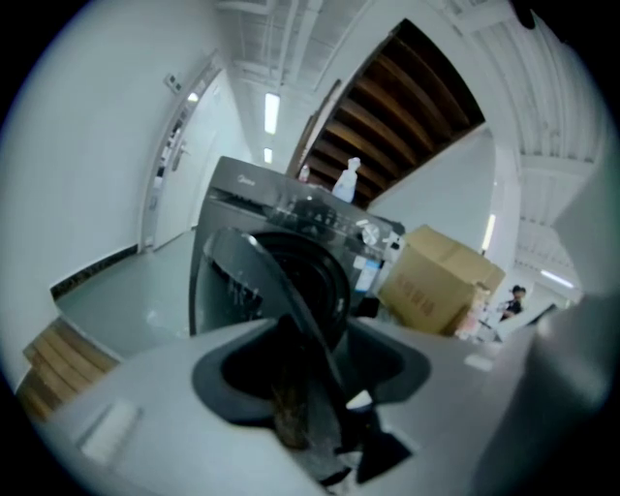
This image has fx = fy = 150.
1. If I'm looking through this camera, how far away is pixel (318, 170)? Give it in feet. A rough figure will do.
The depth is 6ft.
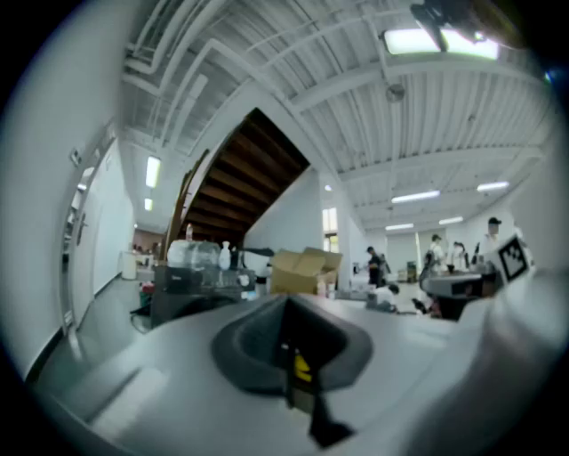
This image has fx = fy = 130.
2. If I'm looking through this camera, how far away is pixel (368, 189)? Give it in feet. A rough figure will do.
The depth is 10ft.
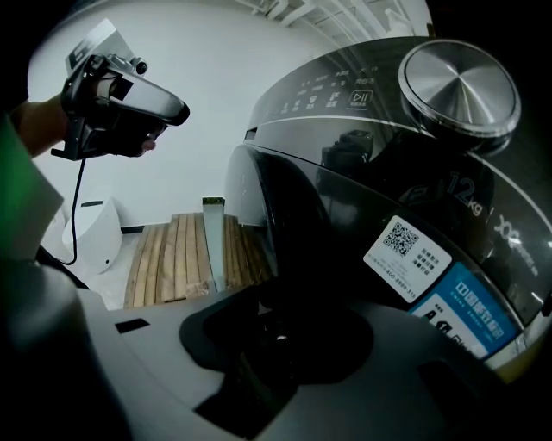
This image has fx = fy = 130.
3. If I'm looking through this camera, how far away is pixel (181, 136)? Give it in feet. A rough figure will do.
The depth is 3ft.
